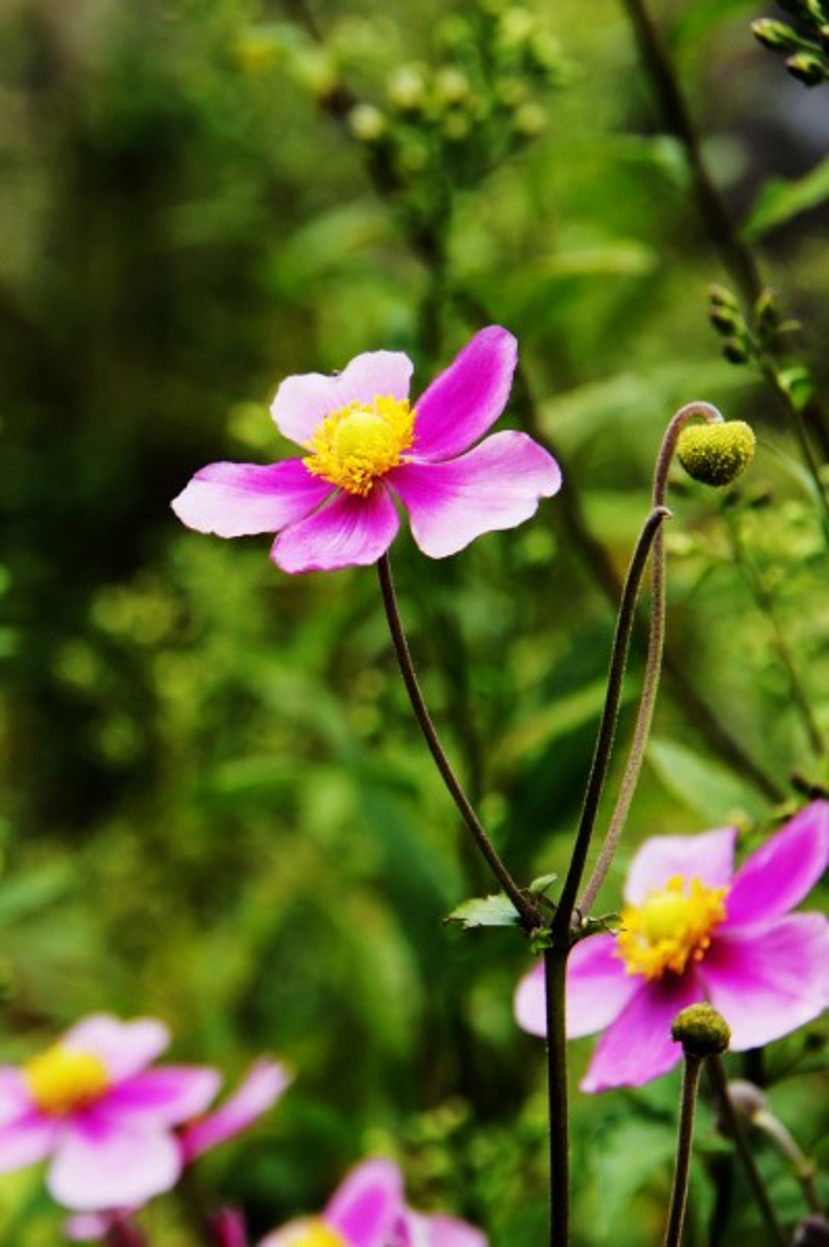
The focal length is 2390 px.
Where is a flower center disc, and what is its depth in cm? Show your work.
Pixel: (670, 927)
Endpoints: (626, 963), (726, 888)
Size in pixels = √((726 - 626)² + (963 - 888)²) = 125 px
Physical size ≈ 2.1 cm
Distance = focal length × physical size / size in pixels = 2390 × 2.1 / 125 = 40.2 cm
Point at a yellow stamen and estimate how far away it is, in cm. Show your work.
Pixel: (362, 443)
Endpoints: (314, 474), (412, 410)
Size in pixels = √((412 - 314)² + (474 - 410)²) = 117 px
Physical size ≈ 1.8 cm
Distance = focal length × physical size / size in pixels = 2390 × 1.8 / 117 = 36.8 cm
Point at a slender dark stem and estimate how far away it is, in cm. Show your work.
Pixel: (607, 726)
Endpoints: (557, 942), (653, 510)
Size in pixels = √((653 - 557)² + (942 - 510)²) = 443 px
Physical size ≈ 6.1 cm
Distance = focal length × physical size / size in pixels = 2390 × 6.1 / 443 = 32.9 cm
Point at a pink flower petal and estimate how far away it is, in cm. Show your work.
Pixel: (474, 491)
Endpoints: (410, 516), (555, 462)
Size in pixels = √((555 - 410)² + (516 - 462)²) = 155 px
Physical size ≈ 2.3 cm
Distance = focal length × physical size / size in pixels = 2390 × 2.3 / 155 = 35.5 cm
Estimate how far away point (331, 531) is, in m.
0.361
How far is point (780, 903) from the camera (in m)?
0.399
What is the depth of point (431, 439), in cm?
37.4
